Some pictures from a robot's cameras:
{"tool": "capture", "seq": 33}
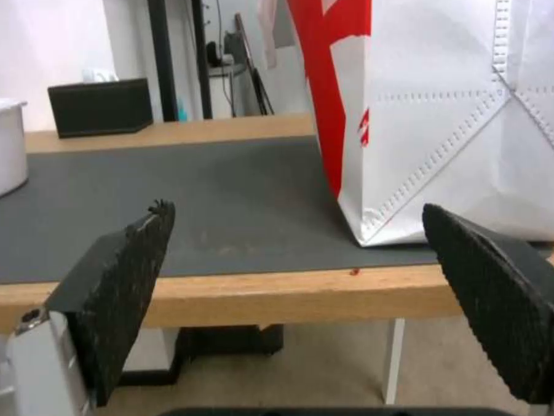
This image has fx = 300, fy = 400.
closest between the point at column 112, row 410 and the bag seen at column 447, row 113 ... the bag seen at column 447, row 113
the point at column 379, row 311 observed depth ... 0.248 metres
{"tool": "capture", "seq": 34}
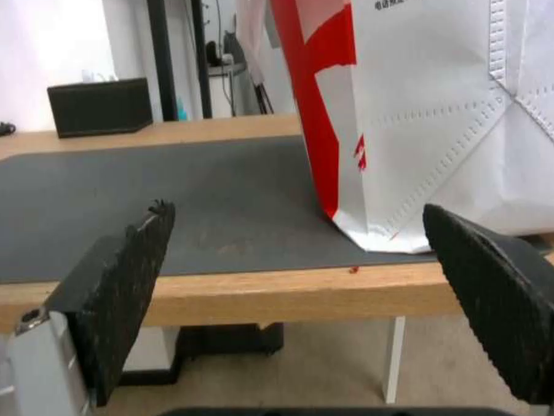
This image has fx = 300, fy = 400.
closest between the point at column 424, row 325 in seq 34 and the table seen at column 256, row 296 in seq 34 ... the table seen at column 256, row 296 in seq 34
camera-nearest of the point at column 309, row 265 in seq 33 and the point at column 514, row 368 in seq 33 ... the point at column 514, row 368 in seq 33
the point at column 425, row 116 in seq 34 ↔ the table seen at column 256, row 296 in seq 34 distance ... 0.174 metres
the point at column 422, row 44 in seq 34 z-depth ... 0.228 metres
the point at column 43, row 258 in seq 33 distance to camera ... 0.302 metres
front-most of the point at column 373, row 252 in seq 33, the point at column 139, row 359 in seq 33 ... the point at column 373, row 252 in seq 33
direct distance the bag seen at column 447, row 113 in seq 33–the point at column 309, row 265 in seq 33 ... 0.146 metres
